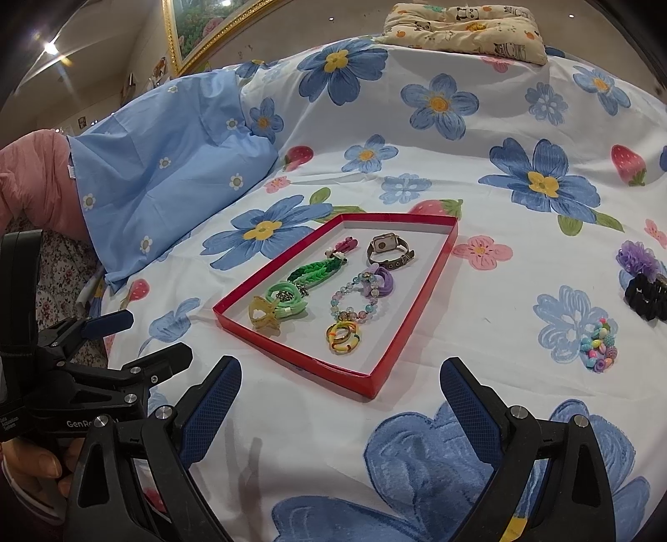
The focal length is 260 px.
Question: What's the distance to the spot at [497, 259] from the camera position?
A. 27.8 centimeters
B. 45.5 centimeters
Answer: A

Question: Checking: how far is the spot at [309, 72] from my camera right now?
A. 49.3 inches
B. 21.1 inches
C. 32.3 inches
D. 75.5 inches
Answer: B

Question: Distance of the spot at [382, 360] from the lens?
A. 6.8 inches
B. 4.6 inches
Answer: A

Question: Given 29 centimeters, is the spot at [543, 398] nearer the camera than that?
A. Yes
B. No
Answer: A

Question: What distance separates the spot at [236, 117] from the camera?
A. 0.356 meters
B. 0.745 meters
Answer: B

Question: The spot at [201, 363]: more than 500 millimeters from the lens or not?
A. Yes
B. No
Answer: B

